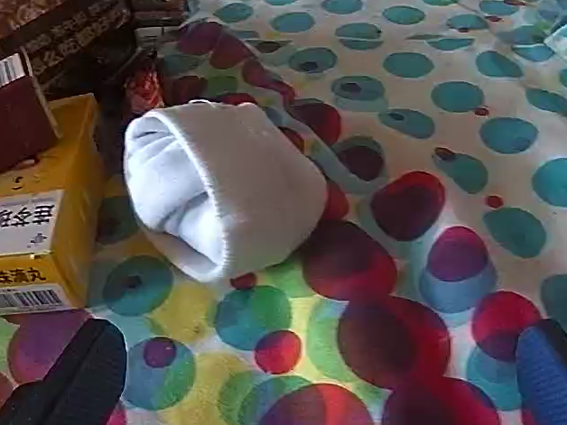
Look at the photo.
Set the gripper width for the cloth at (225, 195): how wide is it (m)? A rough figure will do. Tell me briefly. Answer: Width-wise, the cloth at (225, 195) comes in at 0.06m.
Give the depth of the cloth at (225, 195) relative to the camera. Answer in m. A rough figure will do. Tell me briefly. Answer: The cloth at (225, 195) appears at a camera distance of 0.15m.
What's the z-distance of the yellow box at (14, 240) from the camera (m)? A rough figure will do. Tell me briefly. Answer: From the viewpoint of this photo, the yellow box at (14, 240) is 0.15m away.
